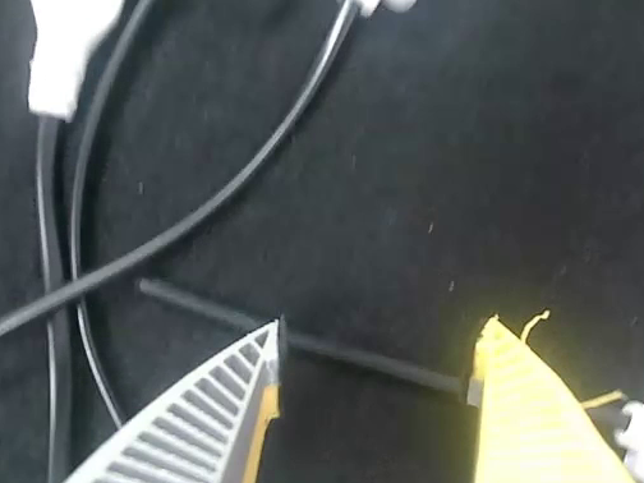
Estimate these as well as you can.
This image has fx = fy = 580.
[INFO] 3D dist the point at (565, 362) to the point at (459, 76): 85 mm.
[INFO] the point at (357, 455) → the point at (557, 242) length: 81 mm.
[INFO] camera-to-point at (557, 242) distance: 164 mm.
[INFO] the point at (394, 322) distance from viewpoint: 153 mm.
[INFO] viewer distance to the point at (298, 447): 146 mm.
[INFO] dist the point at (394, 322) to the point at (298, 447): 40 mm.
